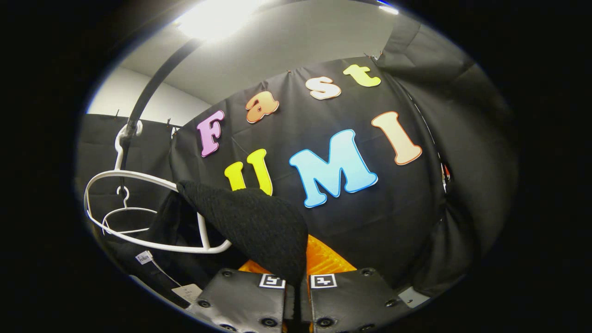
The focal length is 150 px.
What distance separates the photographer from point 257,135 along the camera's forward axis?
2.675 feet

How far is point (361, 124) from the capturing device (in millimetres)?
624

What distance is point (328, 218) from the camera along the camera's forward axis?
0.60m

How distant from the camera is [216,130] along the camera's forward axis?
887 millimetres

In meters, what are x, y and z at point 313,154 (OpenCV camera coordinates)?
(0.075, -0.081, 0.680)

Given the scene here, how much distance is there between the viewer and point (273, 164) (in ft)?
2.45

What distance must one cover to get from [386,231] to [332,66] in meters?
1.16

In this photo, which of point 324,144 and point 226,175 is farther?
point 226,175

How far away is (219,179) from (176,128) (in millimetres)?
811

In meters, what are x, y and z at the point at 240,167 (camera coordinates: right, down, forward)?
(-0.321, -0.016, 0.792)

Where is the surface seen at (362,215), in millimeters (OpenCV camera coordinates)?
(277, 220, 559)

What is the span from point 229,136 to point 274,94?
431mm

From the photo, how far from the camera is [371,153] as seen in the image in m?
0.59

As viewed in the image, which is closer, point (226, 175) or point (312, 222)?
point (312, 222)

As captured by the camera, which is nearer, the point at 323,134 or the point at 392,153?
the point at 392,153

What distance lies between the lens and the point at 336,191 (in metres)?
0.61

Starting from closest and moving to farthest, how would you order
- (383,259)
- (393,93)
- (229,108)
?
(383,259)
(393,93)
(229,108)

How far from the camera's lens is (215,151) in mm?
871

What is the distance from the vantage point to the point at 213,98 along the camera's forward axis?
6.752 ft

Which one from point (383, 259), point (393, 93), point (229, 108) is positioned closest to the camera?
point (383, 259)

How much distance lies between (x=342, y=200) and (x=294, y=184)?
235 mm

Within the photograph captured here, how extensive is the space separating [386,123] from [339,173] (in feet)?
1.18

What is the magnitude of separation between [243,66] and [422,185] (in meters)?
2.44
